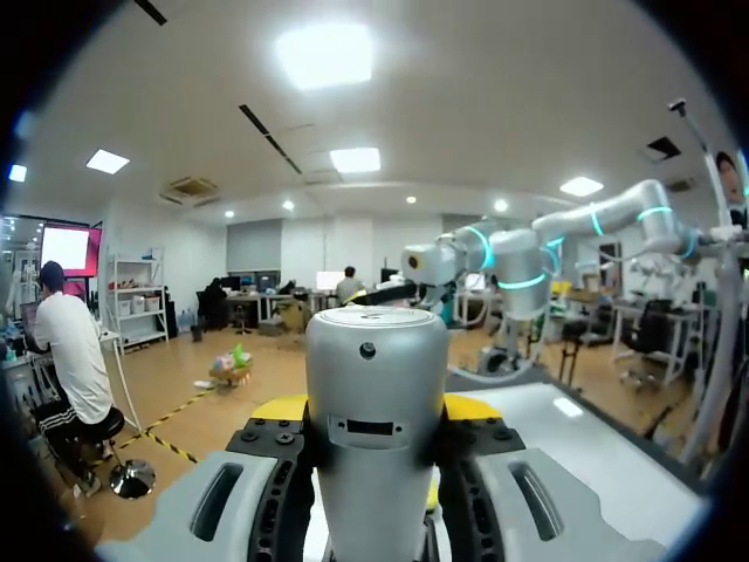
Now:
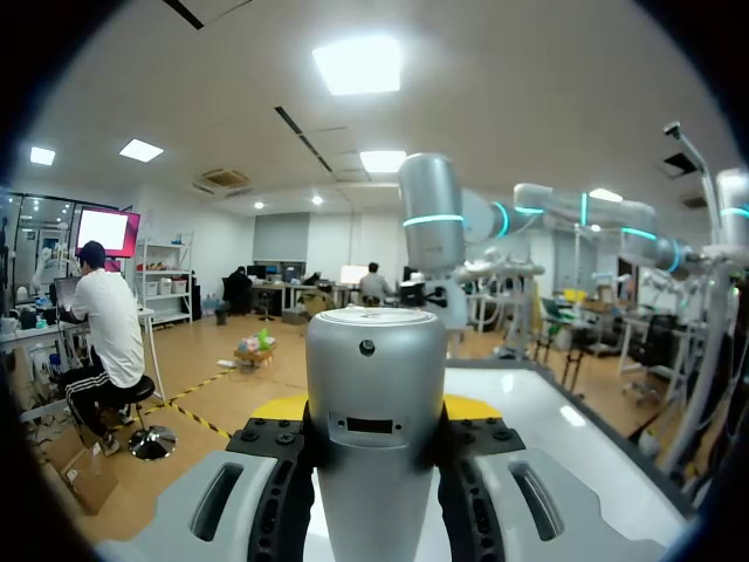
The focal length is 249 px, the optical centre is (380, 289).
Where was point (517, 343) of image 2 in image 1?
[508, 341]
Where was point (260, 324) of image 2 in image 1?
[237, 339]
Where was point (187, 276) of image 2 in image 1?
[160, 293]
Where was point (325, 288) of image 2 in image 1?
[301, 296]
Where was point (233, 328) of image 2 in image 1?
[210, 344]
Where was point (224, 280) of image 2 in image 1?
[198, 294]
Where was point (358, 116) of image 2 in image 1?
[327, 111]
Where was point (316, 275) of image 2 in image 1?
[291, 283]
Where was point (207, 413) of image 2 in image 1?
[185, 443]
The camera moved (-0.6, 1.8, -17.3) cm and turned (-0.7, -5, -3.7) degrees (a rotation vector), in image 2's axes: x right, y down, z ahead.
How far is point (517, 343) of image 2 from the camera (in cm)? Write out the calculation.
Same point in image 1: (508, 341)
Lens distortion: too large to triangulate
Estimated depth: about 210.1 cm
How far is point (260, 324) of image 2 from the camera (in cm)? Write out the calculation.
Same point in image 1: (237, 339)
Lens distortion: too large to triangulate
Estimated depth: about 424.3 cm
